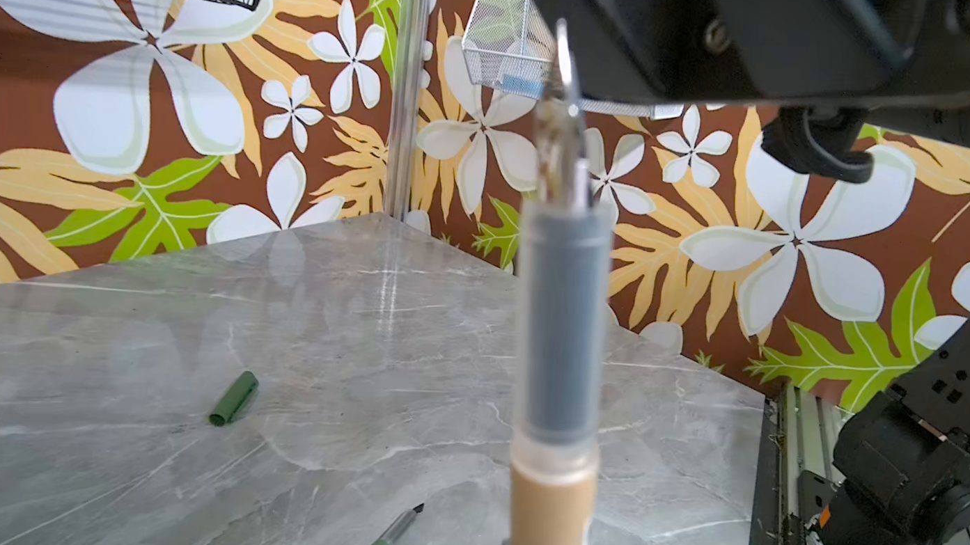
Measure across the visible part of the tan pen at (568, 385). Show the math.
True span ≈ 1.0 cm
Edge pixels: (517, 383), (599, 387)
Span in the image = √((599 - 517)² + (387 - 383)²) = 82 px
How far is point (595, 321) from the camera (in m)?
0.053
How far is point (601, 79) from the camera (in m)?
0.094
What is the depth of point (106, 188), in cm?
49.7
